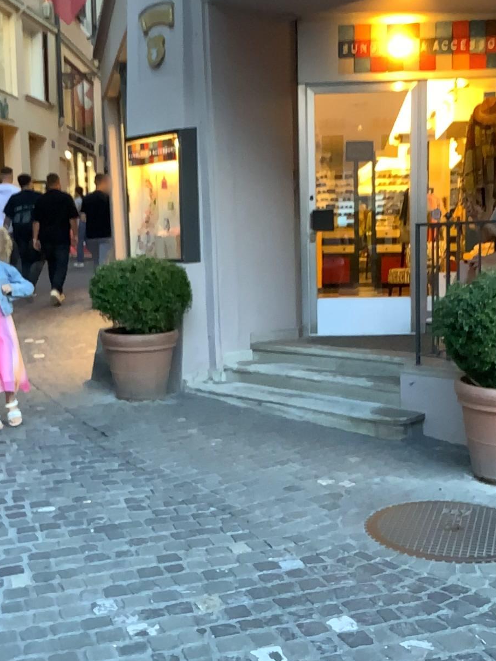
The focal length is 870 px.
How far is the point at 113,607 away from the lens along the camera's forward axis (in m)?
2.90

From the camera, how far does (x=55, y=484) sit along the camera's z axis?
4206 millimetres

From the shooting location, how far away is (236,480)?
4.30 metres

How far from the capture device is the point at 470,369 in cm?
427

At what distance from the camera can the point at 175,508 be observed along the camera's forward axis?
153 inches

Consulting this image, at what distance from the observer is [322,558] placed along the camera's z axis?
3316mm

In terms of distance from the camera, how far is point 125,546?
3.44m

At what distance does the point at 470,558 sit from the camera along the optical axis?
131 inches

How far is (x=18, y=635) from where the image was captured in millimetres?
2705
